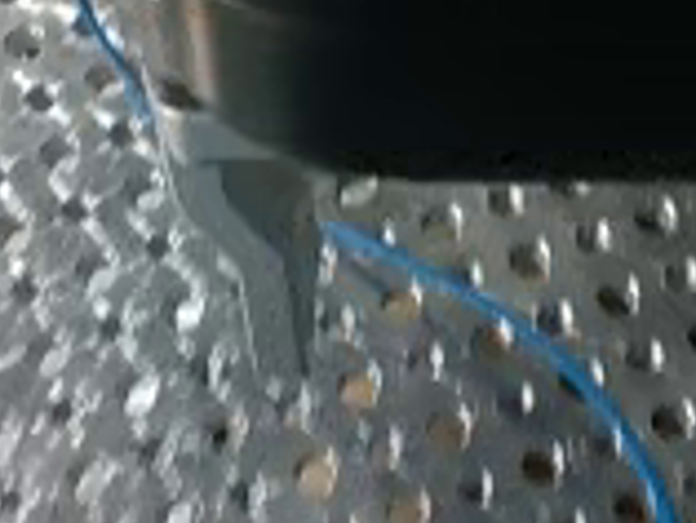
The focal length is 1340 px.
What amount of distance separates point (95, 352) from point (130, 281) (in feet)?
0.053

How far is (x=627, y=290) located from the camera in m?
0.270

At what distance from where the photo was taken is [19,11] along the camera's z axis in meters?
0.300

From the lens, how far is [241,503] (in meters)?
0.260

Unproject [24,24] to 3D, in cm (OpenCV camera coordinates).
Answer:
(-7.0, -5.1, 29.9)

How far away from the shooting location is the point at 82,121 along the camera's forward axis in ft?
0.951

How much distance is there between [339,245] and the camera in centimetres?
27.6

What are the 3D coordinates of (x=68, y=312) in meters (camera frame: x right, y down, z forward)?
(-0.056, 0.010, 0.275)

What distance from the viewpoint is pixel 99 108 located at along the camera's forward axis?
0.954 ft

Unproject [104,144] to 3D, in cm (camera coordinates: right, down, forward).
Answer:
(-5.1, -2.5, 28.8)

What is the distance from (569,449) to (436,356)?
3.2 cm

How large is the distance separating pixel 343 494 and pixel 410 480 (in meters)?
0.013

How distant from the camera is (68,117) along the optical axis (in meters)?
0.290

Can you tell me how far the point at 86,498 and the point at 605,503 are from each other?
0.100m

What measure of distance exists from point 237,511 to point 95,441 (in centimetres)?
3.1

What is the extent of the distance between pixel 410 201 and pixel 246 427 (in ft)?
0.188

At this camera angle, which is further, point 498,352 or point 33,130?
point 33,130

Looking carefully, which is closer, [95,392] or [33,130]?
[95,392]

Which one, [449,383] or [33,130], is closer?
[449,383]

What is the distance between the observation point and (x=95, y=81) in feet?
0.963

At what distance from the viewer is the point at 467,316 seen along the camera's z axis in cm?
26.9
